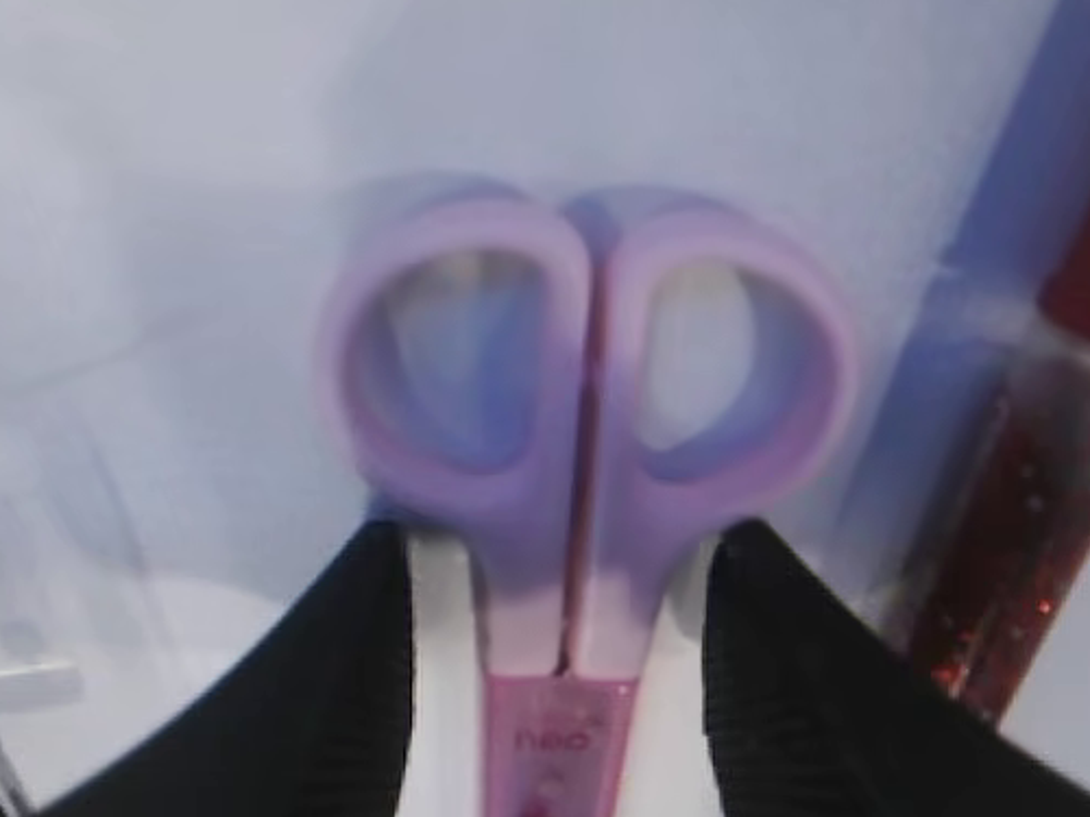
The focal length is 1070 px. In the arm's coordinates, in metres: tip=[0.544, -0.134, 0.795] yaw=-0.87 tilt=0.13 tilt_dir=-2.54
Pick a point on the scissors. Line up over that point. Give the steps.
Scissors: at (572, 393)
Going straight down, the gripper lands at: (554, 550)
Gap right in the image ≈ 0.001 m
Gap up in the image ≈ 0.025 m
Image right, in the arm's axes = (cos(yaw), sin(yaw)) = (cos(-0.87), sin(-0.87)) = (0.645, -0.764)
Image up, in the arm's axes = (-sin(yaw), cos(yaw)) = (0.764, 0.645)
Move = gap right × image right + gap up × image up = 0.001 × (0.645, -0.764) + 0.025 × (0.764, 0.645) = (0.020, 0.015) m
Goal = tip + move = (0.544, -0.134) + (0.020, 0.015) = (0.564, -0.119) m
Distance to move = √(0.020² + 0.015²) = 0.025 m
Lined up already (within 0.02 m)? 0.025 ≥ 0.02, so no
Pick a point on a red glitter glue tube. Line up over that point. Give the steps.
Red glitter glue tube: at (1084, 436)
Going straight down, the gripper lands at: (554, 550)
Gap right in the image ≈ 0.049 m
Gap up in the image ≈ 0.024 m
Image right, in the arm's axes = (cos(yaw), sin(yaw)) = (cos(-0.87), sin(-0.87)) = (0.645, -0.764)
Image up, in the arm's axes = (-sin(yaw), cos(yaw)) = (0.764, 0.645)
Move = gap right × image right + gap up × image up = 0.049 × (0.645, -0.764) + 0.024 × (0.764, 0.645) = (0.050, -0.022) m
Goal = tip + move = (0.544, -0.134) + (0.050, -0.022) = (0.594, -0.156) m
Distance to move = √(0.050² + (-0.022)²) = 0.055 m
Lined up already (within 0.02 m)? 0.055 ≥ 0.02, so no
